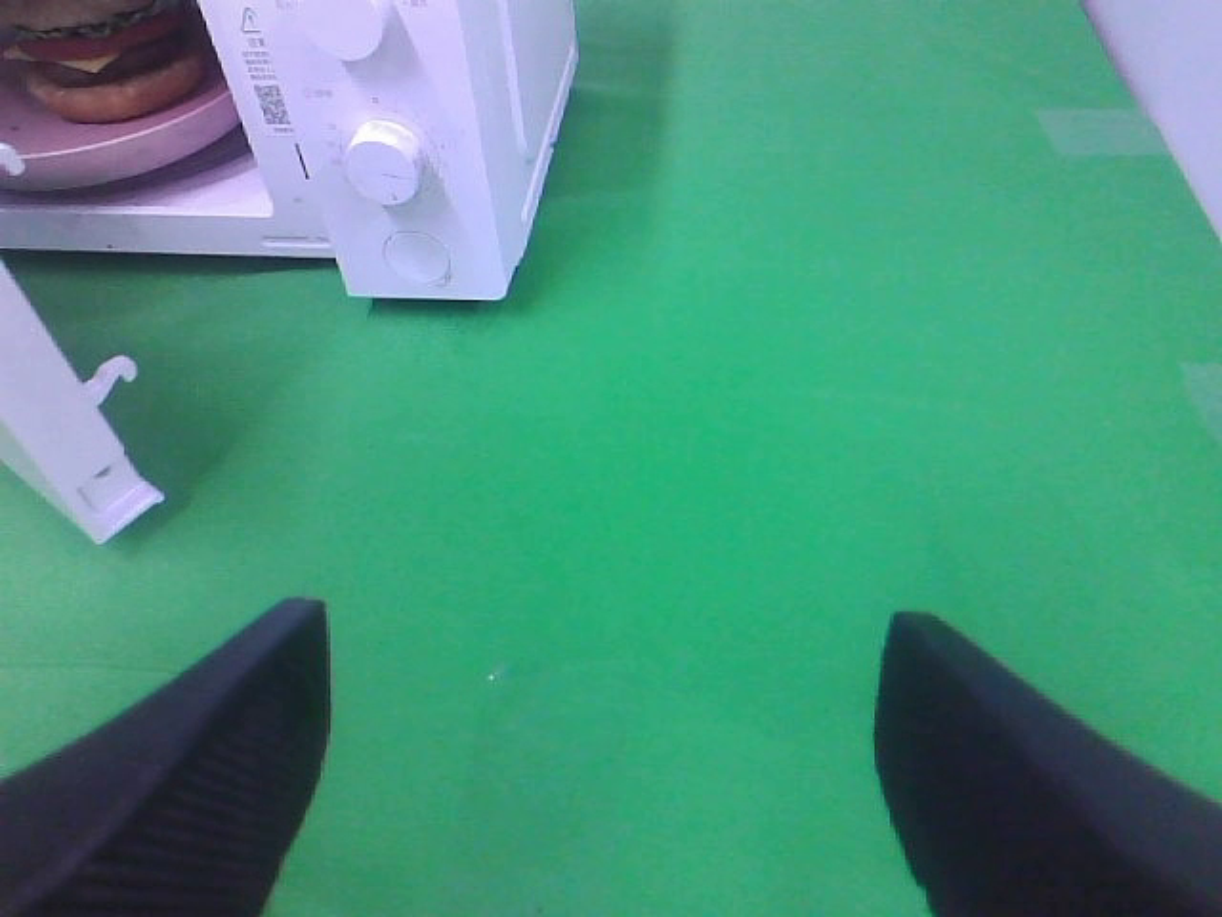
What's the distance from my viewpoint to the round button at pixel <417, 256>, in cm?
50.8 centimeters

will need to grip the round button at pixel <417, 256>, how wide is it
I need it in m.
0.034 meters

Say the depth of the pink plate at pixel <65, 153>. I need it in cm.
51.0 centimeters

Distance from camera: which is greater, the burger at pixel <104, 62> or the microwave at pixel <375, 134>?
the burger

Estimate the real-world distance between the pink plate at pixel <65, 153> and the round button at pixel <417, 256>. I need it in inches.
7.6 inches

